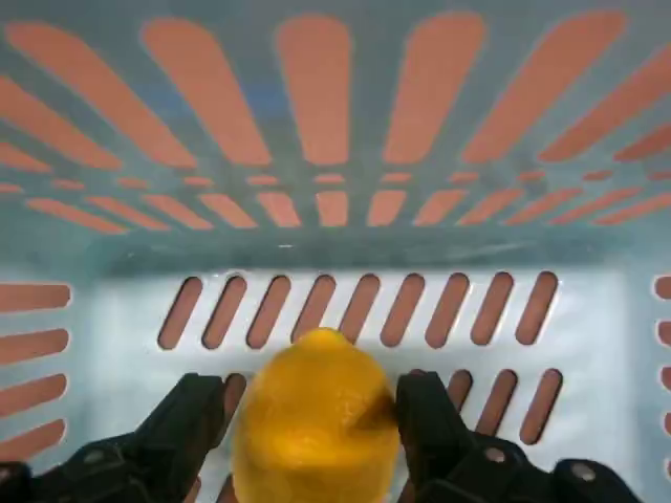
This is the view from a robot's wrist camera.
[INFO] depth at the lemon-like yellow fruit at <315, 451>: 12.3 centimeters.
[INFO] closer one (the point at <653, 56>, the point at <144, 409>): The point at <653, 56>.
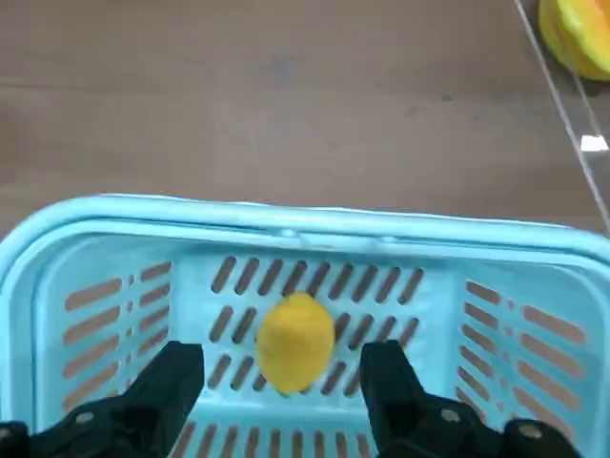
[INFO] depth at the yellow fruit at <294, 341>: 29.3 centimeters.
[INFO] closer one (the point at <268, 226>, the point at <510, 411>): The point at <268, 226>.
